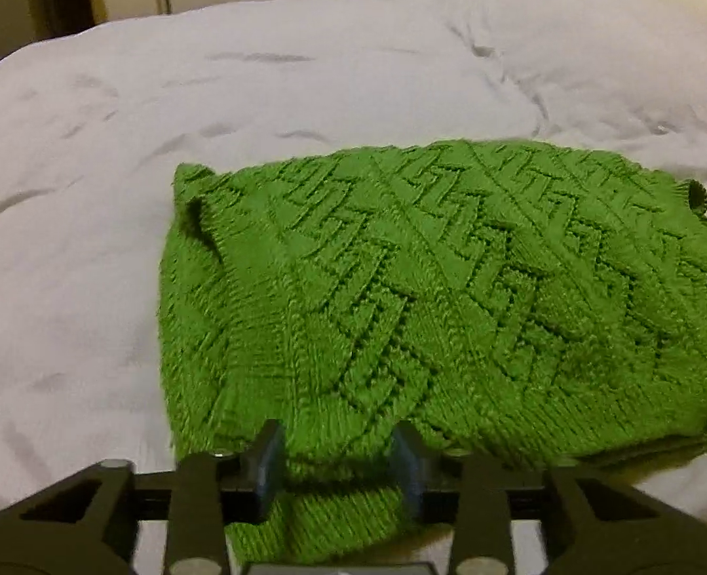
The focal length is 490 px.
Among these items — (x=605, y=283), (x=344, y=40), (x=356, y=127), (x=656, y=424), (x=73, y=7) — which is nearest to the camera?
(x=656, y=424)

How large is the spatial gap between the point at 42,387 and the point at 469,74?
0.605 metres

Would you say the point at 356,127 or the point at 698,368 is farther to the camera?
the point at 356,127

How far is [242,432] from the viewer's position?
0.174 meters

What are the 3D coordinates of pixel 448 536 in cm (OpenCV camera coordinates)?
(3.8, 9.8, 17.3)

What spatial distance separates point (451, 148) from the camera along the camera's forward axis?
1.092ft

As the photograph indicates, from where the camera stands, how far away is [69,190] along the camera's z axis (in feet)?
1.308

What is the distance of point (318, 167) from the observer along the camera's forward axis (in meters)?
0.318

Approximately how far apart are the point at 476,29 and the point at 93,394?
0.778m

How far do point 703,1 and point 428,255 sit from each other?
134.3cm

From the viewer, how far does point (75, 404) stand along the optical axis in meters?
0.202

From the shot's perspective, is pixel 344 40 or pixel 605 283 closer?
pixel 605 283

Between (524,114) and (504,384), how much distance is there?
0.419 m

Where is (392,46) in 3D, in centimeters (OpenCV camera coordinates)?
(6.0, -37.2, 69.0)

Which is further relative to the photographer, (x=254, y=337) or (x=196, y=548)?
(x=254, y=337)

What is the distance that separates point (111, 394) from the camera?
20.8 centimetres

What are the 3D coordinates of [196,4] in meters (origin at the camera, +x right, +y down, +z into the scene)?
(-0.641, -1.189, 1.722)

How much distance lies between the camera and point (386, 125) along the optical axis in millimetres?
488

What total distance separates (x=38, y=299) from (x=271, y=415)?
190 mm

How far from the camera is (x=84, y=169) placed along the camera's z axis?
1.421 ft

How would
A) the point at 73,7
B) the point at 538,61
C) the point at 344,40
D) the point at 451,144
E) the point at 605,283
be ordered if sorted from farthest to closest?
the point at 73,7 > the point at 344,40 > the point at 538,61 > the point at 451,144 > the point at 605,283

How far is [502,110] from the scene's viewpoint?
517 millimetres

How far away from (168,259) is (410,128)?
12.18 inches
